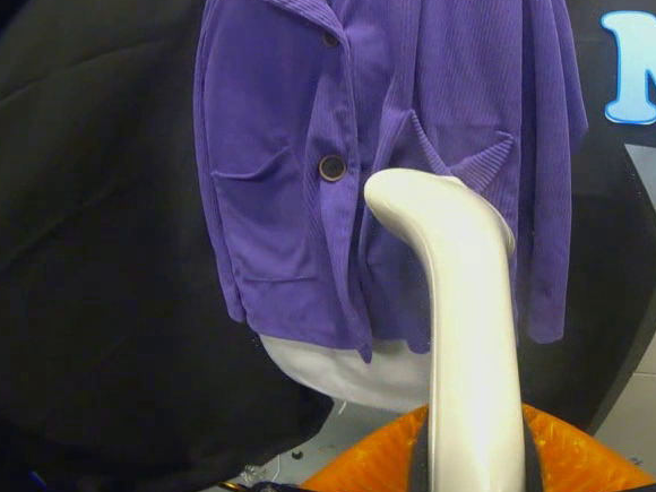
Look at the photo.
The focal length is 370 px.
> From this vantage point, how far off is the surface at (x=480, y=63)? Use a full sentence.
The distance between the lens and the surface at (x=480, y=63) is 23.1 centimeters.
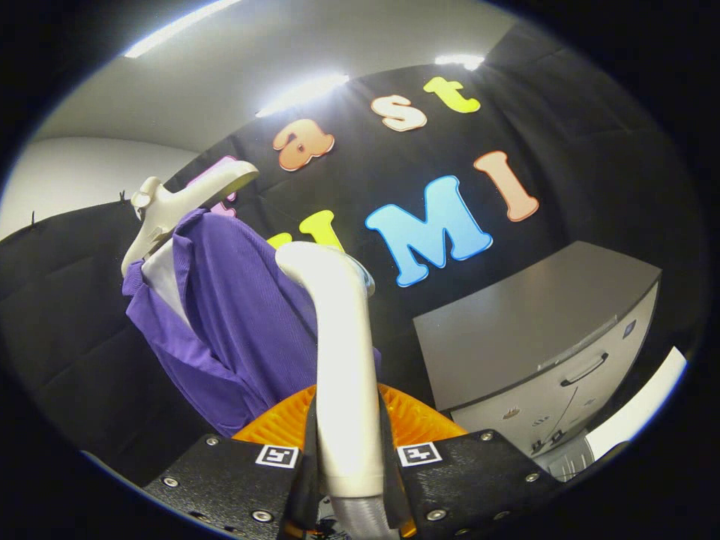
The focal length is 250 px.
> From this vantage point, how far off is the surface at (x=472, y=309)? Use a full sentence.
The distance between the lens and the surface at (x=472, y=309) is 48.2 centimeters.
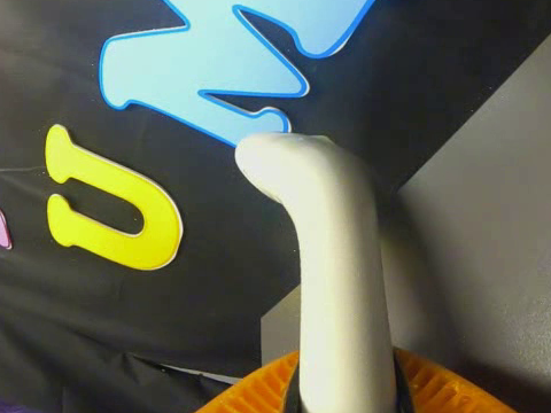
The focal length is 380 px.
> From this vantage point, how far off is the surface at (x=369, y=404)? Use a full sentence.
The distance between the lens and the surface at (x=369, y=404) is 9.3 centimeters.
